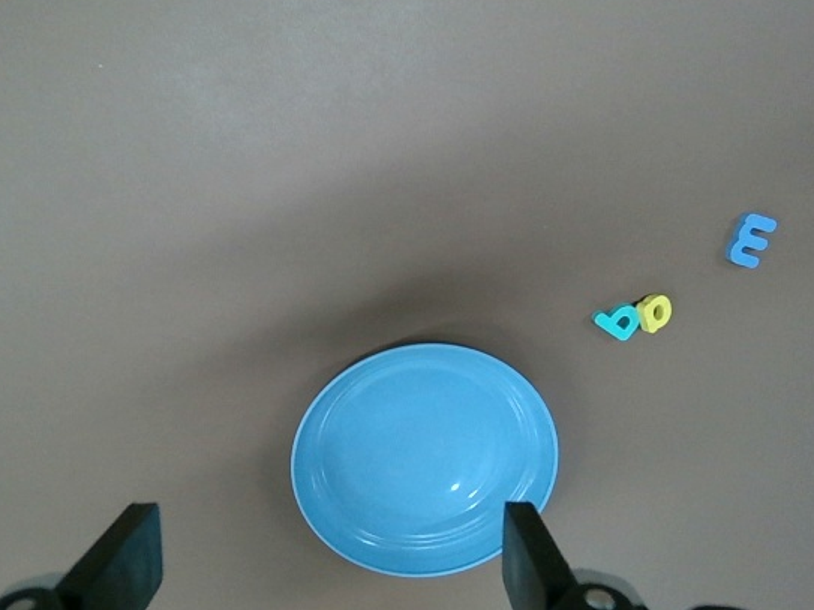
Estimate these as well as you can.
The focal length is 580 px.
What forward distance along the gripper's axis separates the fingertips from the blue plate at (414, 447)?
27 centimetres
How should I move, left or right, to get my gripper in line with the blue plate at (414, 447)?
right
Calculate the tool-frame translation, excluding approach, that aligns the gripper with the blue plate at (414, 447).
4 centimetres right and 8 centimetres down
